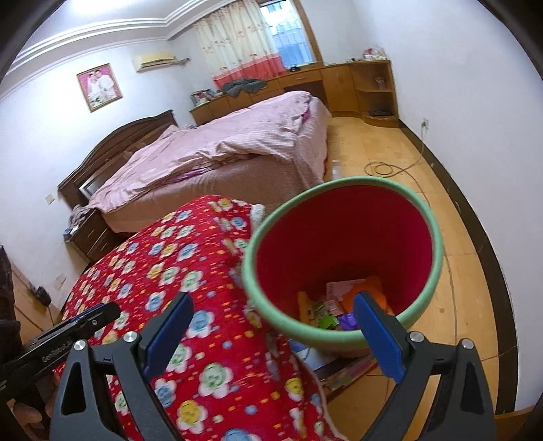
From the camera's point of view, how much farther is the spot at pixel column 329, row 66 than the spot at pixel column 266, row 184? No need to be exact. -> ~1.1 m
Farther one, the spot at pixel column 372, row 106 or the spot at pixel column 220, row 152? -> the spot at pixel column 372, row 106
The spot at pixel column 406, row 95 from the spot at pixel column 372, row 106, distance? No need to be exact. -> ~0.8 m
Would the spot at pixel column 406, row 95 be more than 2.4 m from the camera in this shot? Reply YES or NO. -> NO
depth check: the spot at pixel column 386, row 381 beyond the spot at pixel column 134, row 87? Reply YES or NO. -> NO
